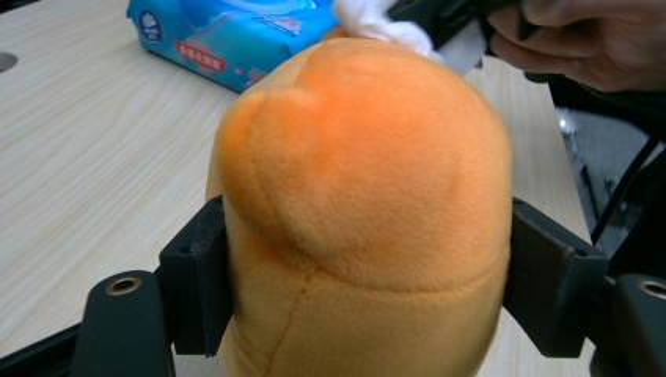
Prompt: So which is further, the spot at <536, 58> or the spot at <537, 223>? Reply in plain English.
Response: Looks like the spot at <536, 58>.

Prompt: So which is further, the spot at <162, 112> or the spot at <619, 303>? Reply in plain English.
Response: Looks like the spot at <162, 112>.

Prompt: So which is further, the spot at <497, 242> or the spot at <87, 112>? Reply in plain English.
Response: Looks like the spot at <87, 112>.

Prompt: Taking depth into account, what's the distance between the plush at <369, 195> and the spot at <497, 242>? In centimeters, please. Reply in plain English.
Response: Straight line: 2.9 centimetres.

